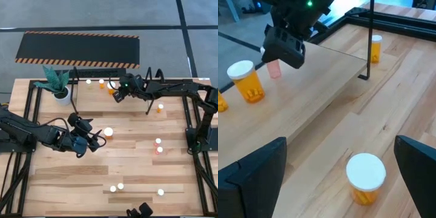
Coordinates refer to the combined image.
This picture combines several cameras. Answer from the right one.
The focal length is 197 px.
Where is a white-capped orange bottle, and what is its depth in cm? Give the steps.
Position in the image: (365, 177)
Edges: (349, 183), (385, 172)
Apparent size = sqrt((385 - 349)^2 + (183 - 172)^2) = 38 px
Real size: about 4.3 cm
Depth = focal length * real size / apparent size = 197 * 4.3 / 38 = 22.3 cm
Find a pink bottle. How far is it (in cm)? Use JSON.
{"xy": [274, 69], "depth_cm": 39.3}
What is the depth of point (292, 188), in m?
0.292
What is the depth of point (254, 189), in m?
0.068
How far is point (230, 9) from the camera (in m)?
3.073
